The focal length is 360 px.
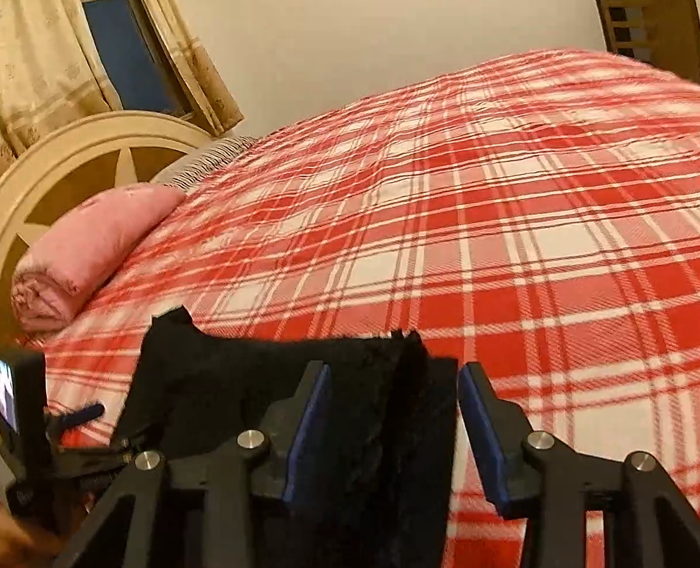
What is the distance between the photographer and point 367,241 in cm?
38.2

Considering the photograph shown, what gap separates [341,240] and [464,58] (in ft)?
6.693

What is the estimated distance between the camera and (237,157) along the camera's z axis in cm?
136.4

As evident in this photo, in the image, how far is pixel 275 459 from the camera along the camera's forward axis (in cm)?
7.6

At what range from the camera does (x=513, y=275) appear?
0.251 metres

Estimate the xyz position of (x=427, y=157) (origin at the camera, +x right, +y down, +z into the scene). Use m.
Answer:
(0.113, -0.192, 0.508)

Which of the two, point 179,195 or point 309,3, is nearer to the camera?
point 179,195

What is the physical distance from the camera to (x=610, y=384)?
6.12 inches

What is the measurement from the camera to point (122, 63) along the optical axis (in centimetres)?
136.3

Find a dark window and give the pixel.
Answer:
(120, 28)

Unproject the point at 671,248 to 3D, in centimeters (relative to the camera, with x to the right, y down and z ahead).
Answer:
(24.3, -2.6, 19.2)

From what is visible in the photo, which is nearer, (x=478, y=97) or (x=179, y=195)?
(x=478, y=97)

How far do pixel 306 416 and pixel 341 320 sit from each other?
0.203 m

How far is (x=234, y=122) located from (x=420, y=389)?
211.7cm

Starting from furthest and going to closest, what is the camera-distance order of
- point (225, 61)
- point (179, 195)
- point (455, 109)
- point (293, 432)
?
point (225, 61) → point (179, 195) → point (455, 109) → point (293, 432)

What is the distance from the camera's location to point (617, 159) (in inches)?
12.29

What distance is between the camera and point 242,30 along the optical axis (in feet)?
5.619

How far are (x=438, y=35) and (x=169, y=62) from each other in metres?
1.610
